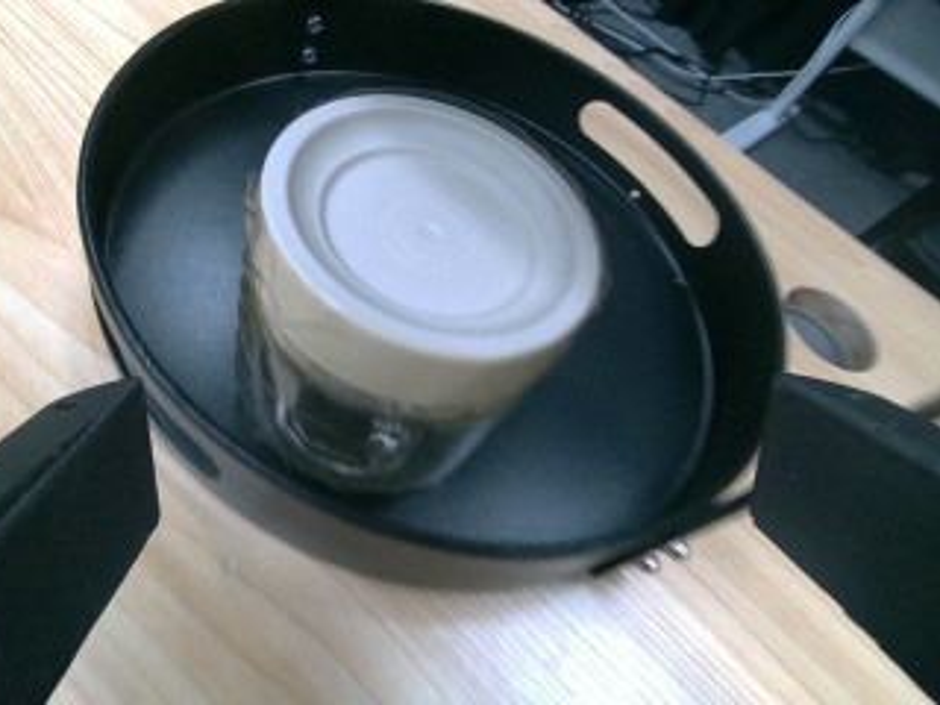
Question: Can I get the width of the jar? Report lengths in metres. Just the number.
Answer: 0.103

Question: Depth estimate for the jar, please. Report lengths in metres. Just the number.
Answer: 0.139

